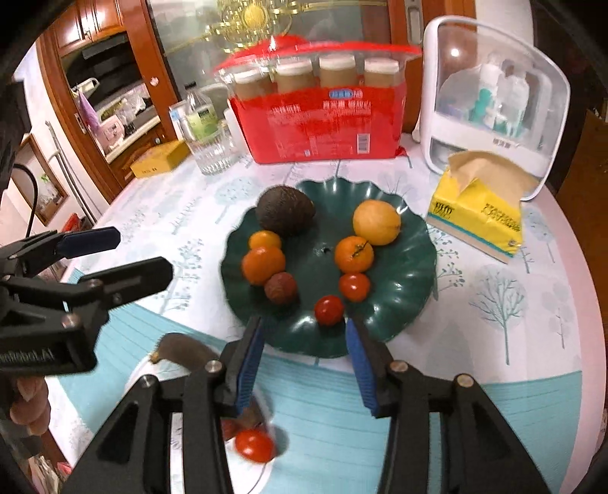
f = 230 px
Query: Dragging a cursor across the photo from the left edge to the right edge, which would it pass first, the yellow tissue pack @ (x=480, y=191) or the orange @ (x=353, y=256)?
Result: the orange
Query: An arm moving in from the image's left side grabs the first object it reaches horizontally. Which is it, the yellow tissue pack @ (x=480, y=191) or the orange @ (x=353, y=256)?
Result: the orange
